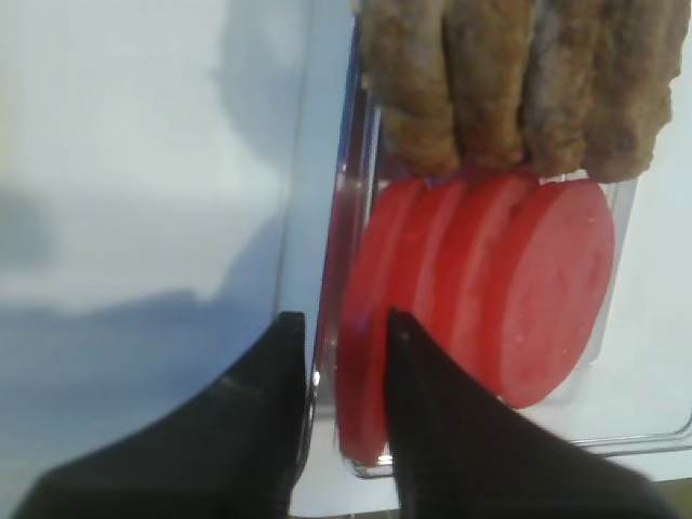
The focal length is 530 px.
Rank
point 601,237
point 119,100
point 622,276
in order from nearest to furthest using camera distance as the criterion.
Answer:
point 119,100 → point 601,237 → point 622,276

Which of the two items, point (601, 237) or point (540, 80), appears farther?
point (601, 237)

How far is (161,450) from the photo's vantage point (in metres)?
0.063

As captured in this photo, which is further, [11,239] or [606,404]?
[606,404]

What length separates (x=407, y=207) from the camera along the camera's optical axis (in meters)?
0.130

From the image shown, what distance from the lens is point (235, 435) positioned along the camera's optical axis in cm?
6.8

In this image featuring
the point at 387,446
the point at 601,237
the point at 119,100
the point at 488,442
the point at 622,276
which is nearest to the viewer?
the point at 488,442

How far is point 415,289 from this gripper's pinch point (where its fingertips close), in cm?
2.2

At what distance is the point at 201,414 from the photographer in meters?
0.074

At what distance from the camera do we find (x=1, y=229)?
0.153 metres

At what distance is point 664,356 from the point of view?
241mm

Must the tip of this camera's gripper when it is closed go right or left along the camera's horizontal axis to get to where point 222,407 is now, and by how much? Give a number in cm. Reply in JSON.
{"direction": "left", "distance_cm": 1.8}

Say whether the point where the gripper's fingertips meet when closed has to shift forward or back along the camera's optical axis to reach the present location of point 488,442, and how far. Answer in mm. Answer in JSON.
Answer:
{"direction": "back", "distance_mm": 57}

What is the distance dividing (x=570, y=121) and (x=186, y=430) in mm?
102

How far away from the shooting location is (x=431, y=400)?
0.079m

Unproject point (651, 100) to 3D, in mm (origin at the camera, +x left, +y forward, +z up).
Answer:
(-76, 134, 36)

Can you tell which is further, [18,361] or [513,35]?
[18,361]

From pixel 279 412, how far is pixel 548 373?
13.6 centimetres

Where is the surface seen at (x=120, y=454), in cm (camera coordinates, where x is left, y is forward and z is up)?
(2.7, 6.2, -2.5)

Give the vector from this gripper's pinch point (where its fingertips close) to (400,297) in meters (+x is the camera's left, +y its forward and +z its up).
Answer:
(-0.012, 0.000, 0.012)

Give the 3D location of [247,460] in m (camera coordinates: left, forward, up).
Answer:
(0.012, 0.060, -0.025)

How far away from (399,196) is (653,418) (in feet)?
0.656

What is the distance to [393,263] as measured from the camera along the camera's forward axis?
0.403 ft

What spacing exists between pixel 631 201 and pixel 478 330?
0.343ft

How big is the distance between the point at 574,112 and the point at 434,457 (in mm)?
87

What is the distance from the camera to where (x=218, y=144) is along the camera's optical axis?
0.164 meters

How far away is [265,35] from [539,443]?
13.8cm
